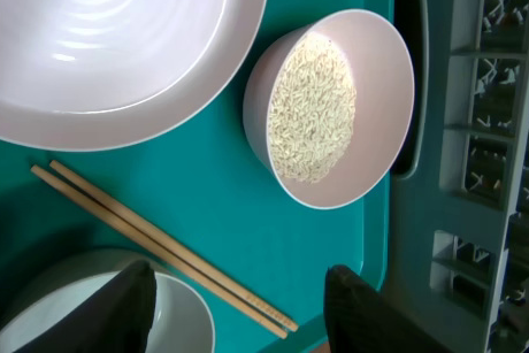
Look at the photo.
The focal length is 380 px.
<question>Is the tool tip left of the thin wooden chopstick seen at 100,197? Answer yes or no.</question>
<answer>no</answer>
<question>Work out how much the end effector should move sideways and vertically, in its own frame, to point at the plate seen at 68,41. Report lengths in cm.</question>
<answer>left by 8.3 / up by 3.9</answer>
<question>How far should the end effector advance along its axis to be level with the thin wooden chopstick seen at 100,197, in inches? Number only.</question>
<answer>4.0</answer>
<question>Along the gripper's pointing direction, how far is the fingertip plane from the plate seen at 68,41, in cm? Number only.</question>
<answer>11.3</answer>
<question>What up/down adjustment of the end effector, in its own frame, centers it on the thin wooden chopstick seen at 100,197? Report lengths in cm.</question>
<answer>down by 4.3</answer>
